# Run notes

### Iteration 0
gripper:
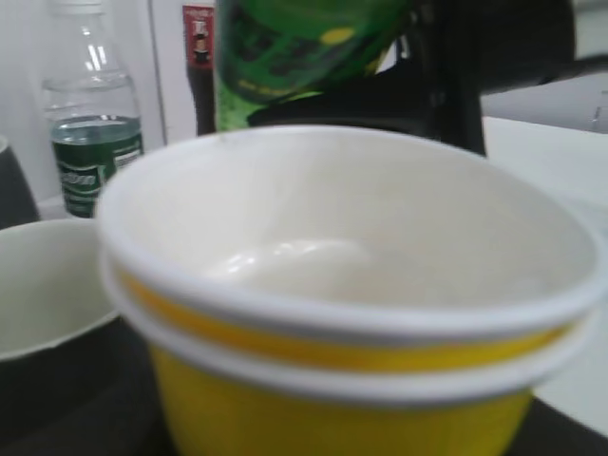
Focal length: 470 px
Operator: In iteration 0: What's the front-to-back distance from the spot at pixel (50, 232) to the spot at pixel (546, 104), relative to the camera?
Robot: 48.0 centimeters
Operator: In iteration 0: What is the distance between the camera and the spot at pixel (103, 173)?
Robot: 31.4 centimeters

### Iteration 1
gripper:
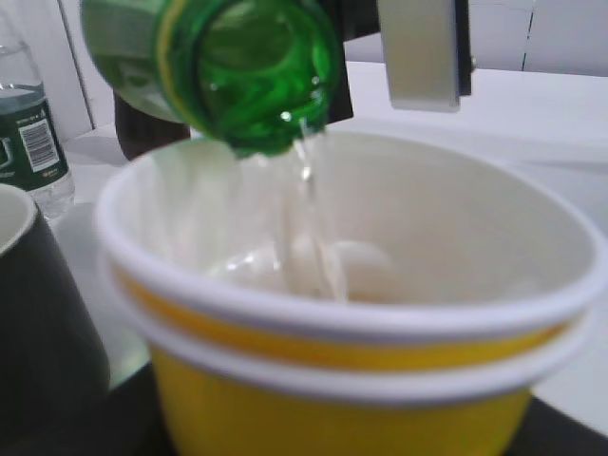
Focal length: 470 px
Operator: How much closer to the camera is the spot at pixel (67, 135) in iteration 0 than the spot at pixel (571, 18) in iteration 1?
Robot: 29.0 centimeters
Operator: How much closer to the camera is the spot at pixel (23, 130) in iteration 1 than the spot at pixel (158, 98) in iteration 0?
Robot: 19.6 centimeters
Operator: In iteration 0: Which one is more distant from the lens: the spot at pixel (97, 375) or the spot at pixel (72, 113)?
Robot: the spot at pixel (72, 113)
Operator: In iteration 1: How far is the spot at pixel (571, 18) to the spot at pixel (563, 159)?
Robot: 32.0 centimeters
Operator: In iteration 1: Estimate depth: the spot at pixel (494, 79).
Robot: 59.3 centimeters
